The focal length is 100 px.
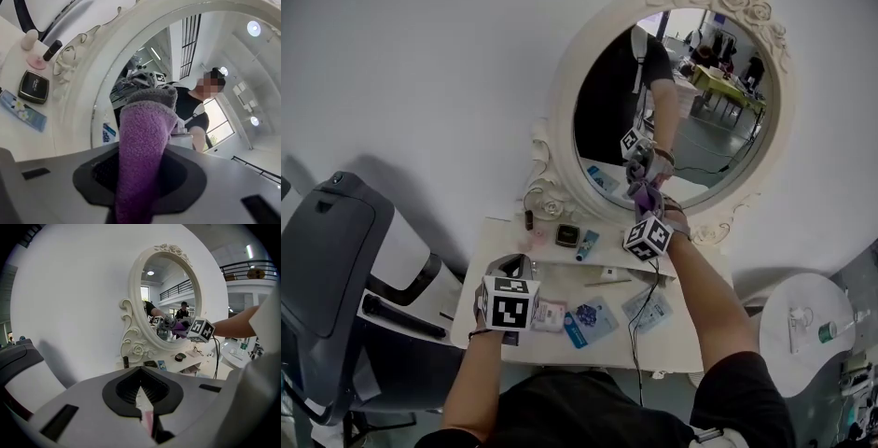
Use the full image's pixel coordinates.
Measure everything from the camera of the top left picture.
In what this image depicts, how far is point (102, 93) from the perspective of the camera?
163 millimetres

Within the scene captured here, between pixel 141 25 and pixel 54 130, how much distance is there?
0.865 feet

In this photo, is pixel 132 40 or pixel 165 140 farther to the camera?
pixel 132 40

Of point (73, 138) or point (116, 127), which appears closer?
point (73, 138)

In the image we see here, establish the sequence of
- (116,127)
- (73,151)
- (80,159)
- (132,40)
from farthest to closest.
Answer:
1. (116,127)
2. (132,40)
3. (73,151)
4. (80,159)

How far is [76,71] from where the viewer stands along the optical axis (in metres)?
0.140

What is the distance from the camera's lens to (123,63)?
0.173 meters

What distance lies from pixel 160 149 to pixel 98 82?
0.457 feet

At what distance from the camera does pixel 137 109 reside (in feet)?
0.258

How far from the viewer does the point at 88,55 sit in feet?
0.444

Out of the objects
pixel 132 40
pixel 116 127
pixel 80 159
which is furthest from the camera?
pixel 116 127

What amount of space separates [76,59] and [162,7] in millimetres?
208

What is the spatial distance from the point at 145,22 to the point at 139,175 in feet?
0.742

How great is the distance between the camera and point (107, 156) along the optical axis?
76 millimetres

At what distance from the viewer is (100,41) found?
13.2 cm

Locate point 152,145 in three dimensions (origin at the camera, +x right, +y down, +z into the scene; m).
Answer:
(0.009, 0.026, 0.072)

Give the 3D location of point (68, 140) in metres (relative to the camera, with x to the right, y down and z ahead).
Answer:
(-0.106, 0.045, 0.125)

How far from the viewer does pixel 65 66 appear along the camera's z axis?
0.165 meters

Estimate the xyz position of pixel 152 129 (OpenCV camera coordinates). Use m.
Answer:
(0.009, 0.014, 0.074)

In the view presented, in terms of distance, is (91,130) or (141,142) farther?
(91,130)

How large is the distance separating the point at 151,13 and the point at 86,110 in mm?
211

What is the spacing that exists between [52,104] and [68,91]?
8.1 cm

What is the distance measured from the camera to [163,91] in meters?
0.092
